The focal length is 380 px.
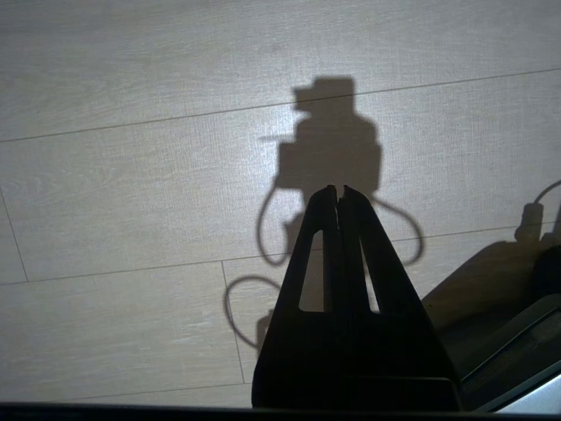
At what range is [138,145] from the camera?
525 millimetres

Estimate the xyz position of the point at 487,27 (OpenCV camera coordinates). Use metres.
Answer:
(0.257, -0.228, 0.460)

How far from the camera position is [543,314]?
0.346 metres

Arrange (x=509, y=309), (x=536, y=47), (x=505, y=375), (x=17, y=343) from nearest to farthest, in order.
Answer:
(x=505, y=375) → (x=536, y=47) → (x=509, y=309) → (x=17, y=343)

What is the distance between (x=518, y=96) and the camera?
0.472m

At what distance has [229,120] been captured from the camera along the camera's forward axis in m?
0.509

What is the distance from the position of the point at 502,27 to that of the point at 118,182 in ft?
1.764

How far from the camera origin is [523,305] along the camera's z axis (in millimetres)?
524

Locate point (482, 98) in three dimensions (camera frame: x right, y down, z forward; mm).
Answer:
(261, -144, 476)

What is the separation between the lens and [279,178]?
51.8 centimetres

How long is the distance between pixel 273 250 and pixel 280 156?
0.132 m

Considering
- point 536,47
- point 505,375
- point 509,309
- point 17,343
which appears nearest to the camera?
point 505,375

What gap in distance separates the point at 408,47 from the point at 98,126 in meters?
0.418

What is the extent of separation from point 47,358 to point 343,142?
1.829 ft

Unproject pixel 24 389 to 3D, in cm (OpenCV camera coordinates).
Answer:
(-40.5, 28.4, 62.2)

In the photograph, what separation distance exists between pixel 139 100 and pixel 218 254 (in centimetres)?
23.0

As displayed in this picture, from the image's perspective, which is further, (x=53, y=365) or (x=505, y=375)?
(x=53, y=365)

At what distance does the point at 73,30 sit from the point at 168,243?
0.300 metres

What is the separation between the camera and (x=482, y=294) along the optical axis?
1.727 ft

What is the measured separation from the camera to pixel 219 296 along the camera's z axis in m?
0.560

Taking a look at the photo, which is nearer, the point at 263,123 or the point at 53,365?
the point at 263,123

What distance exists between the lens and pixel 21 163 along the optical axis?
0.545 metres

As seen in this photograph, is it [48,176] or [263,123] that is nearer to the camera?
[263,123]
